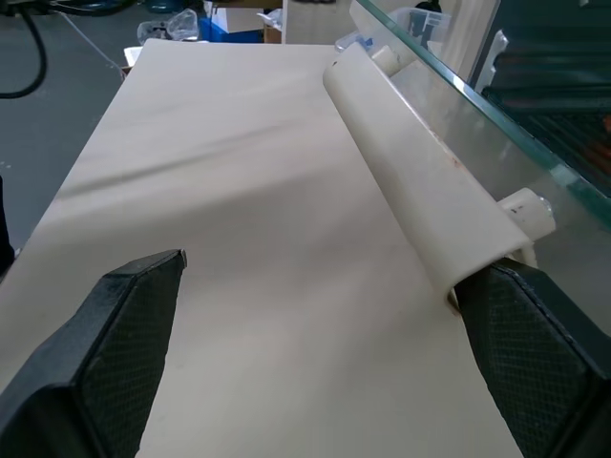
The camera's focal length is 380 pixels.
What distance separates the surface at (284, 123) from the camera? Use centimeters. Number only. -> 36.2
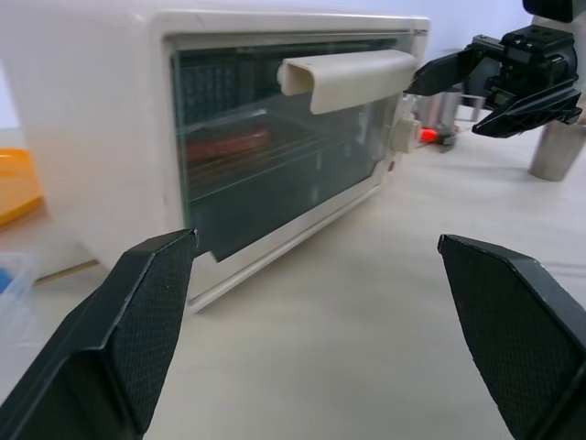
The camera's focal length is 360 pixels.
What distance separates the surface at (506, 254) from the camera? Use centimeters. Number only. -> 7.8
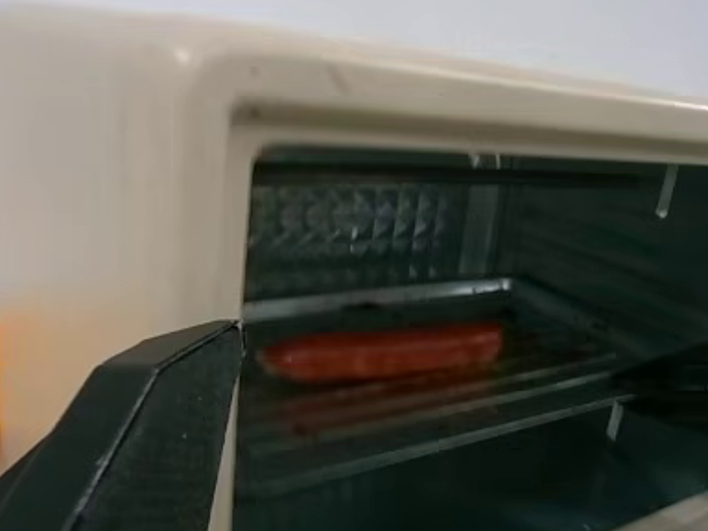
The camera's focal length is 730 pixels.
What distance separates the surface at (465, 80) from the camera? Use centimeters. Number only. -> 16.8
